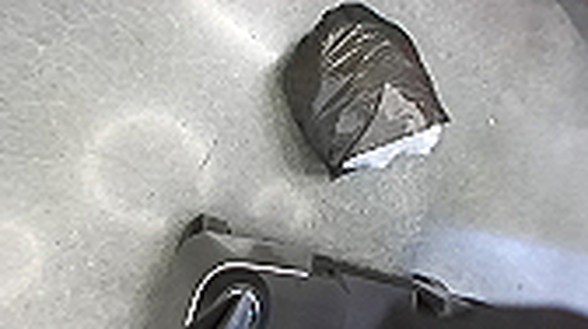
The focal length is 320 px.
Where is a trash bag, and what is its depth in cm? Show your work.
Position in the image: (362, 92)
Opposite edges: (298, 122), (417, 62)
Span in pixels = √((417 - 298)² + (122 - 62)²) = 133 px
Actual span ≈ 26.4 cm
Depth = focal length · actual span / span in pixels = 320 · 26.4 / 133 = 63.5 cm
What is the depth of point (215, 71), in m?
0.691
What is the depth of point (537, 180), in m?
1.168
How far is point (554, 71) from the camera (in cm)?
120.8
